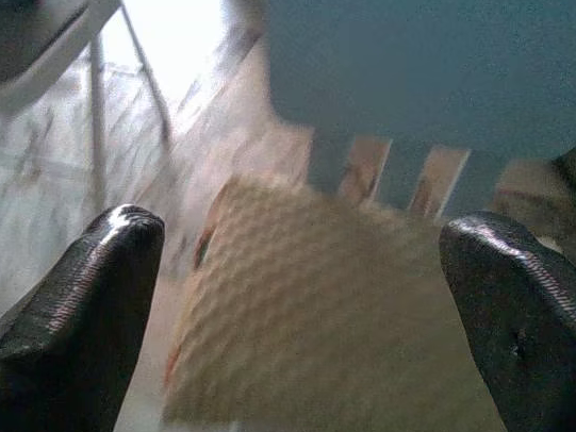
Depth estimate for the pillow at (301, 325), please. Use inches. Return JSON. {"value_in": 15.7}
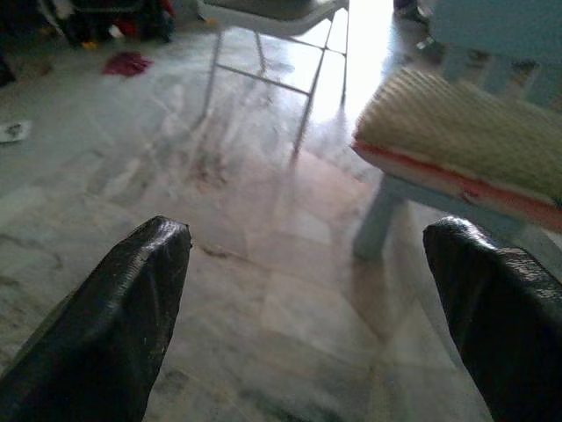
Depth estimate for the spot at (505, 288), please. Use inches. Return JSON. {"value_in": 2.7}
